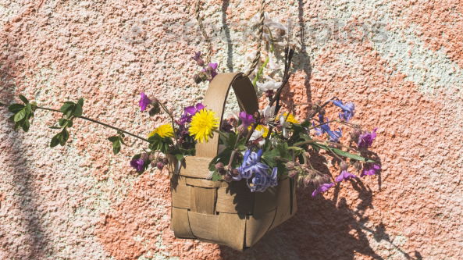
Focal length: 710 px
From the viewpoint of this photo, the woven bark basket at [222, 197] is 72.6 centimeters away.
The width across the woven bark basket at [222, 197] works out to 12.6 centimeters.
